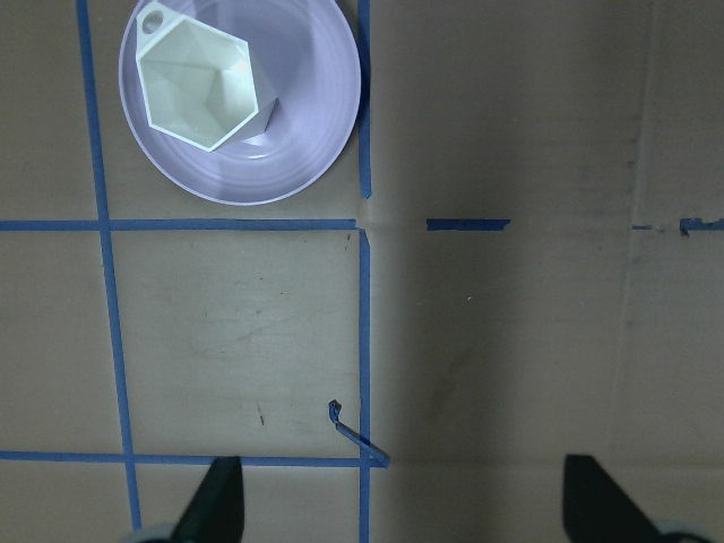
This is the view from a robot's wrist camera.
additional distance the point at 40,515 beyond the point at 270,53 = 114 mm
closer to viewer the point at 101,420 vs the point at 524,112 = the point at 524,112
range to the point at 390,377 = 508 mm
the point at 675,222 distance from viewpoint = 465 mm
camera depth of the point at 186,258 = 489 mm
